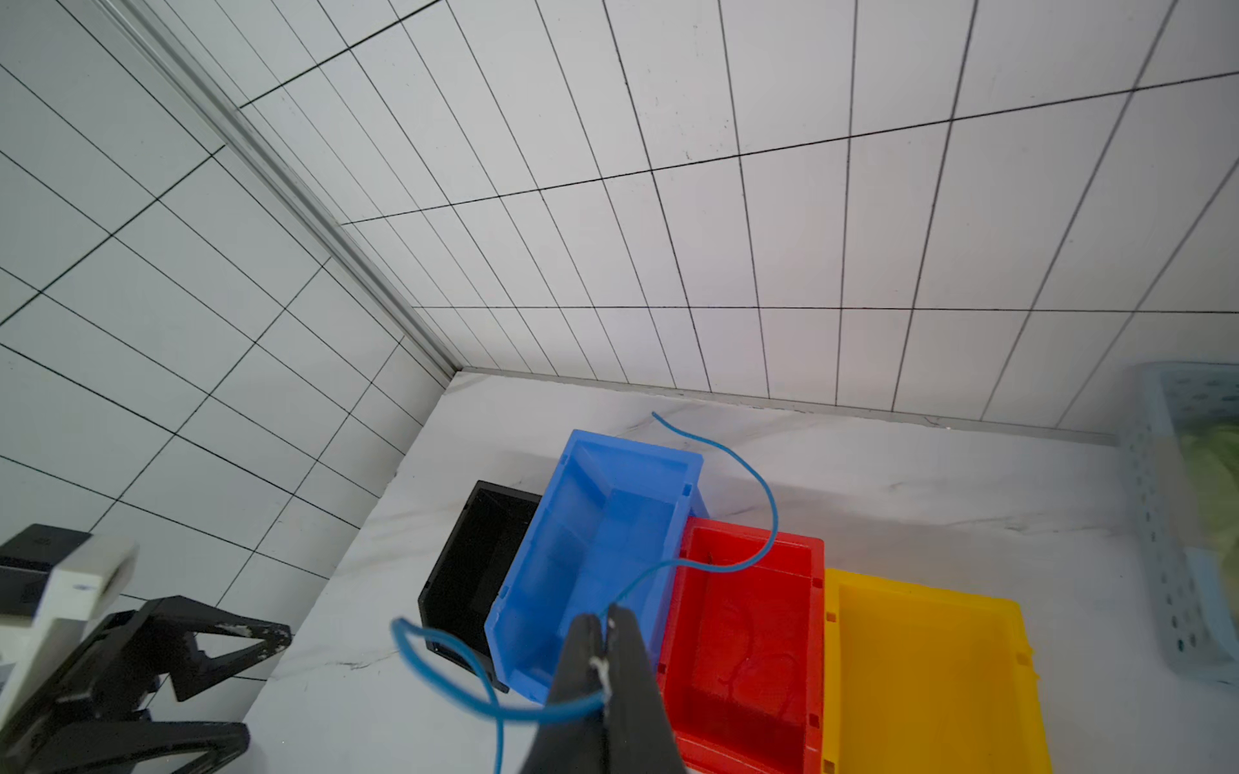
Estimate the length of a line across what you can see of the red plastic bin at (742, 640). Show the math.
True size ≈ 12.3 cm
Edge pixels: (661, 653), (823, 653)
Size in pixels = 823 − 661 = 162 px
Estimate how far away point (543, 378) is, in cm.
75.3
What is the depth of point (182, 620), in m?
0.247
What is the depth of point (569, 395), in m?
0.687
